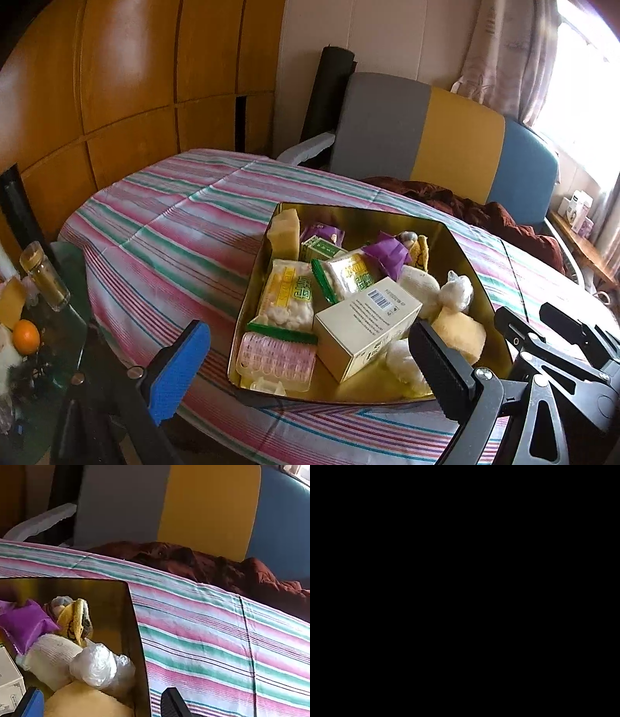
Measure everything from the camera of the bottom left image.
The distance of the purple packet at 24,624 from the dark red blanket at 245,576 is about 73 cm.
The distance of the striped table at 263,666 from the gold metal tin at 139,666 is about 22 cm.
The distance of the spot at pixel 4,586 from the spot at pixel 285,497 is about 107 cm.
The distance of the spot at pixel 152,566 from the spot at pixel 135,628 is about 44 cm.
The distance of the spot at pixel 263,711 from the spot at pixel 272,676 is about 8 cm.
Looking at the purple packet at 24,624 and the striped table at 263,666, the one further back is the striped table.
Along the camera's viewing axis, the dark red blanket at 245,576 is 80 cm out.
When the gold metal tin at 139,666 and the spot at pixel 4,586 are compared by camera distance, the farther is the spot at pixel 4,586.
